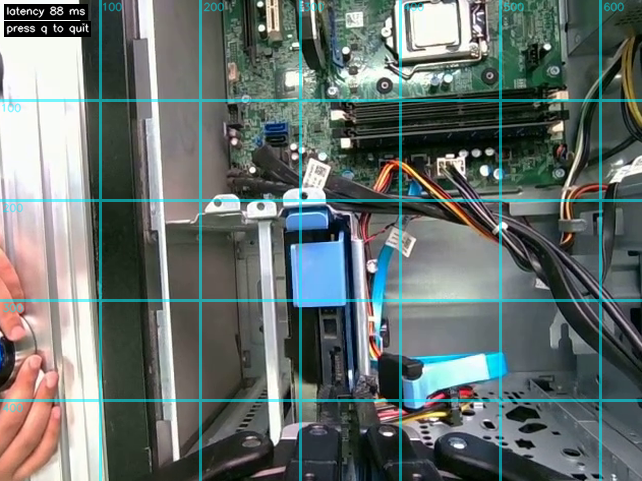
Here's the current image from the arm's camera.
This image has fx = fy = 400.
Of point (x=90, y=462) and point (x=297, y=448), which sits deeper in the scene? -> point (x=90, y=462)
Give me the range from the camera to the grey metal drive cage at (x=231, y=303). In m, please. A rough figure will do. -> 0.31m
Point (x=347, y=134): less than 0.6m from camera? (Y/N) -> Y
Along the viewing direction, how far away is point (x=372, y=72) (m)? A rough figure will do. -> 0.30m
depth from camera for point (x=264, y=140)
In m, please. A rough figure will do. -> 0.31m
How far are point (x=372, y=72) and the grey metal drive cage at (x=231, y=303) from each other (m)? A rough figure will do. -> 0.20m
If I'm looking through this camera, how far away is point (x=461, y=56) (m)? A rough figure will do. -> 0.29m
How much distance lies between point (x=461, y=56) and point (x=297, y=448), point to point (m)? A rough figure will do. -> 0.28m
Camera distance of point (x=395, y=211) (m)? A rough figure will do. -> 0.24m
